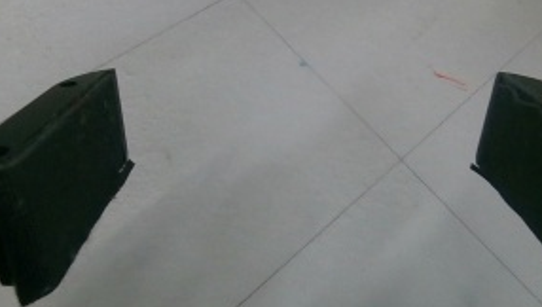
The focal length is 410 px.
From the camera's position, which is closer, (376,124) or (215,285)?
(215,285)

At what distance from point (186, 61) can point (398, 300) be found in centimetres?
10.6

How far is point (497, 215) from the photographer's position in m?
0.138

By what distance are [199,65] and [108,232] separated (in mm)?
65

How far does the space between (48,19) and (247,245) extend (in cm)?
11.1

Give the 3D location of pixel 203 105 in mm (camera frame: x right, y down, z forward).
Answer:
(-23, -17, 143)

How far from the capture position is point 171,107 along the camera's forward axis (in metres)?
0.142

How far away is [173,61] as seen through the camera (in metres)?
0.148

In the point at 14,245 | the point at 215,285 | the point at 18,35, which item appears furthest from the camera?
the point at 18,35

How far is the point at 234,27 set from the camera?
157 millimetres

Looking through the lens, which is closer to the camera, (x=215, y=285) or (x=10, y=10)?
(x=215, y=285)

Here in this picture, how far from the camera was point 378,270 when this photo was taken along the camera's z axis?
12.8 cm

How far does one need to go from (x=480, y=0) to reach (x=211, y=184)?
142mm

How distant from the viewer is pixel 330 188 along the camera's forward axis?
13.6 centimetres

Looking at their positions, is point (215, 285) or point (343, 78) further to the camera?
point (343, 78)

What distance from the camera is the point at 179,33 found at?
0.153 m

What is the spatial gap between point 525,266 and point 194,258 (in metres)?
0.105

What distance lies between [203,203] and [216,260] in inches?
0.70

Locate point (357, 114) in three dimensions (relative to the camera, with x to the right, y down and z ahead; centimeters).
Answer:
(3.1, -1.4, 14.8)

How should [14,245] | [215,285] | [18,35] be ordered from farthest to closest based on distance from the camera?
[18,35], [215,285], [14,245]

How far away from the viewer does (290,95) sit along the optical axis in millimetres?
148

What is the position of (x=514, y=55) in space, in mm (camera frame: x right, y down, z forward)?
(100, -40, 166)

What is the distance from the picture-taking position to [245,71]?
15.0 centimetres
